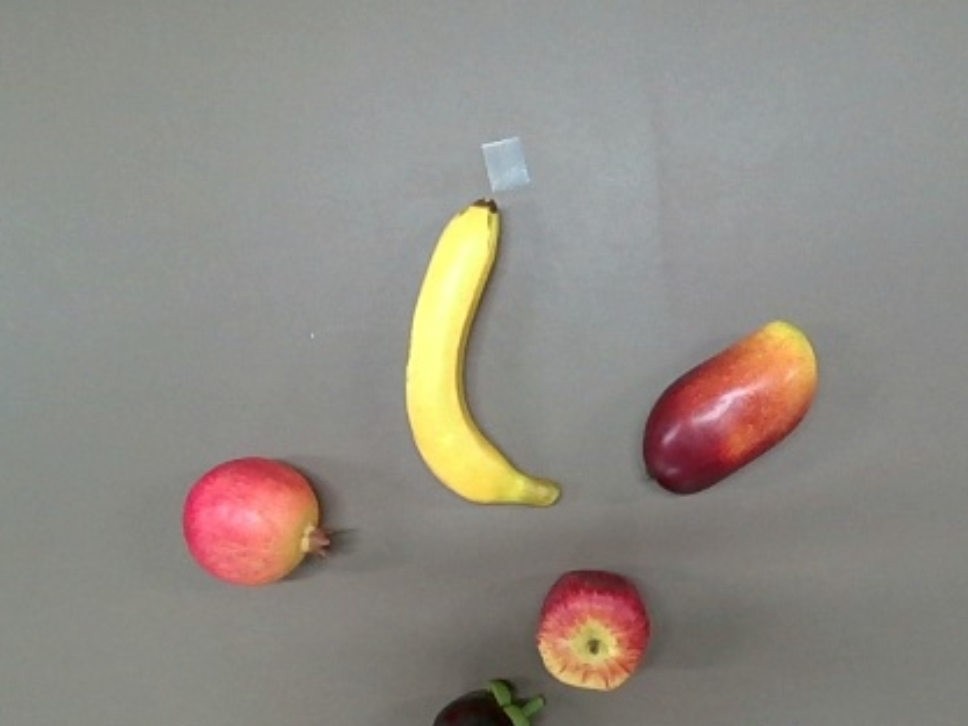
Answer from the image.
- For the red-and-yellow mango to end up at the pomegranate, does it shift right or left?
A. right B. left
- B
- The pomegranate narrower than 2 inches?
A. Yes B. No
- B
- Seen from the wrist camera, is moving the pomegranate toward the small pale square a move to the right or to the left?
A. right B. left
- A
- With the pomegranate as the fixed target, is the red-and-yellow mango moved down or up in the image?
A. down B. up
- A
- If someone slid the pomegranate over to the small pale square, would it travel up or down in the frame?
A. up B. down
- A
